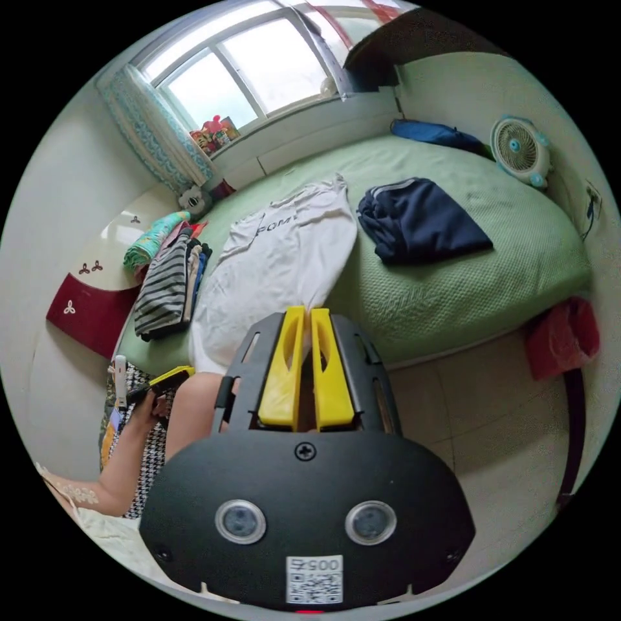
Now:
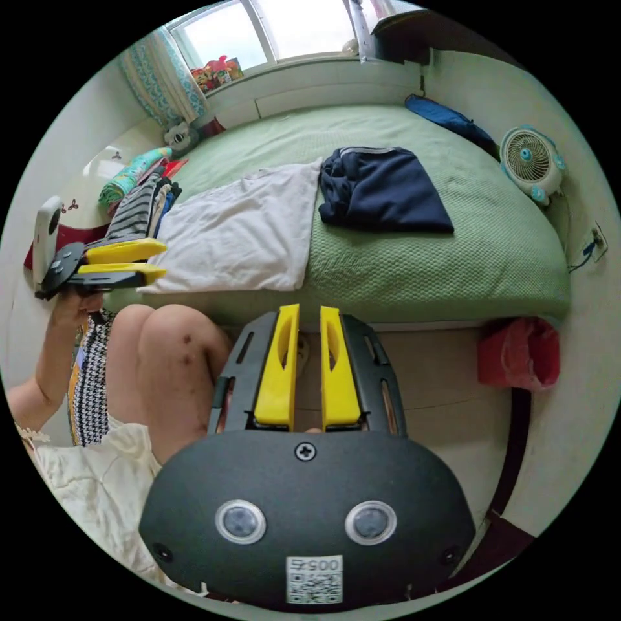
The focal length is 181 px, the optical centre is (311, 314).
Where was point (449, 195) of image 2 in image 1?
[475, 211]
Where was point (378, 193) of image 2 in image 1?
[422, 225]
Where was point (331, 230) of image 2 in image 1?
[393, 269]
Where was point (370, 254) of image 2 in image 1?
[435, 285]
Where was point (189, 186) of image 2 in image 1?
[218, 246]
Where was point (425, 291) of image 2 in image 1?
[487, 307]
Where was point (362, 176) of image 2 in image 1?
[401, 213]
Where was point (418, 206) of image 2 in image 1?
[458, 229]
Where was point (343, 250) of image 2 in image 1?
[411, 286]
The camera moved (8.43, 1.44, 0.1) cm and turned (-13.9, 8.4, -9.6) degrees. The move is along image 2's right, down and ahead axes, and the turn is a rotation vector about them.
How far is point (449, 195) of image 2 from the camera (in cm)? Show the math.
Match in image 1: (475, 211)
Lens distortion: too large to triangulate
Depth by eye ≈ 27.3 cm
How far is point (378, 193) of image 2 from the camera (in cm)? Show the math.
Match in image 1: (422, 225)
Lens distortion: too large to triangulate
Depth by eye ≈ 27.5 cm
